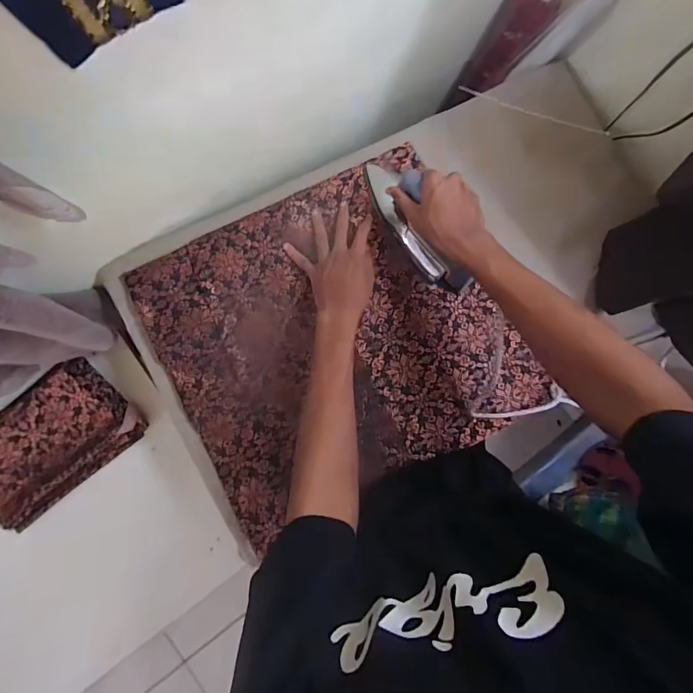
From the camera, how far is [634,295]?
703mm

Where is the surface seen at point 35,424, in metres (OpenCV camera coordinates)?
(-0.516, 0.127, 0.683)

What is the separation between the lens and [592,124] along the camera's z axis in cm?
65.6

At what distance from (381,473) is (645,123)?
646 mm

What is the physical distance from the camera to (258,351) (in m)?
0.594

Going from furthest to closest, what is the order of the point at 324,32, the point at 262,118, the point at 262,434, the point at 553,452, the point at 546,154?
the point at 553,452
the point at 546,154
the point at 262,434
the point at 262,118
the point at 324,32

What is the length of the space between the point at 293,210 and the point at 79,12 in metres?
0.484

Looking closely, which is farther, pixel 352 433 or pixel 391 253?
pixel 391 253

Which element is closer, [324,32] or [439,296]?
[324,32]

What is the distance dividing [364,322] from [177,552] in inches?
35.41

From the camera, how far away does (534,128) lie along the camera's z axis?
635 millimetres

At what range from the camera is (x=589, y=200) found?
2.110 ft

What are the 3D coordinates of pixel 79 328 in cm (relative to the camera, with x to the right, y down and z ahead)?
(-37.3, -2.7, 56.2)

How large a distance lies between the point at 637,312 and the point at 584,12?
1.528ft

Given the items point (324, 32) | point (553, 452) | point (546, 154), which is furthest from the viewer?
point (553, 452)

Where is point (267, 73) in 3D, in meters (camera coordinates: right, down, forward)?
(-0.094, -0.326, 0.457)

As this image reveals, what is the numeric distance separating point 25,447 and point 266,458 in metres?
0.434

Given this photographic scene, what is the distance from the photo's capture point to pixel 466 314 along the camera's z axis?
2.036 feet

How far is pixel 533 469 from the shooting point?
3.477 ft

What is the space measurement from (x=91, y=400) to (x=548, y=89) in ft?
3.031

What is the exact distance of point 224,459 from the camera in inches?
23.19

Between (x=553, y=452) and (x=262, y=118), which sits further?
(x=553, y=452)

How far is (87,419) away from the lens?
26.81 inches
